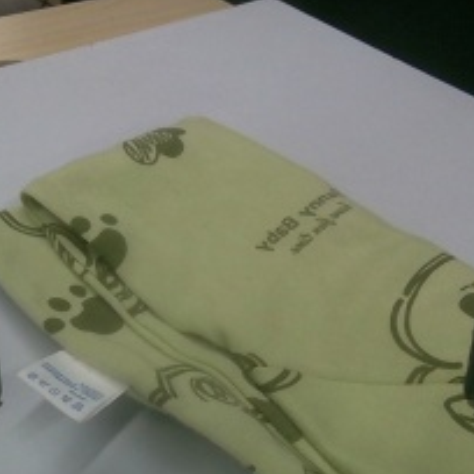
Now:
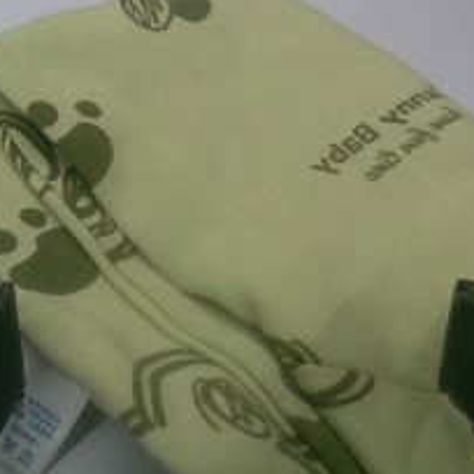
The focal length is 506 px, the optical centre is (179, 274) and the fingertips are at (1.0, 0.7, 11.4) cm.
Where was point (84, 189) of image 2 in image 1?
[110, 271]
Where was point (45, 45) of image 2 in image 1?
[77, 179]
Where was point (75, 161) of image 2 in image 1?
[102, 253]
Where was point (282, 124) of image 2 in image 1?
[235, 221]
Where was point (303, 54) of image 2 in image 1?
[247, 174]
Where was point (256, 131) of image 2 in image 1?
[219, 226]
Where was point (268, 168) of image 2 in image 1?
[228, 250]
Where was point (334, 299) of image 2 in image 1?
[273, 327]
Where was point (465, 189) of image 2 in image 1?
[354, 254]
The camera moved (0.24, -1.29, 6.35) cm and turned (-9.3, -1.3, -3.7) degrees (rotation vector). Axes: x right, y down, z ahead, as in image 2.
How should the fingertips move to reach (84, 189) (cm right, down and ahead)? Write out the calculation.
Match in image 1: (110, 271)
Lens distortion: small
With the camera's turn undone = (110, 271) rotated by (9.3, 1.3, 3.7) degrees = (124, 184)
Parallax in x = 124 - 84 = 40 px
Pixels from centre = 124 - 179 = -55 px
Depth = (focal length * move right - pixels from centre * move ahead) / parallax = (506 * 0.24 - (-55) * 6.35) / 40 = (121.44 - (-349.25)) / 40 = 470.69 / 40 = 11.8 cm
Right of the camera = (x - centre x) * depth / focal length = (84 - 179) * 11.8 / 506 = -2.2 cm
Down from the camera = (y - centre y) * depth / focal length = (189 - 274) * 11.8 / 506 = -2.0 cm
From the fingertips = (right, down, depth) - fingertips = (-2.2, -2.0, 11.8) - (1.0, 0.7, 11.4) = (-3.2, -2.7, 0.4) cm
Between the fingers? no
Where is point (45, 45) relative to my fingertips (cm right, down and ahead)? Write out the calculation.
Match in image 1: (77, 179)
Lens distortion: small
With the camera's turn undone = (77, 179) rotated by (9.3, 1.3, 3.7) degrees = (94, 85)
Parallax in x = 94 - 45 = 49 px
Pixels from centre = 94 - 179 = -85 px
Depth = (focal length * move right - pixels from centre * move ahead) / parallax = (506 * 0.24 - (-85) * 6.35) / 49 = (121.44 - (-539.75)) / 49 = 661.19 / 49 = 13.5 cm
Right of the camera = (x - centre x) * depth / focal length = (45 - 179) * 13.5 / 506 = -3.6 cm
Down from the camera = (y - centre y) * depth / focal length = (45 - 274) * 13.5 / 506 = -6.1 cm
From the fingertips = (right, down, depth) - fingertips = (-3.6, -6.1, 13.5) - (1.0, 0.7, 11.4) = (-4.6, -6.8, 2.1) cm
Between the fingers? no
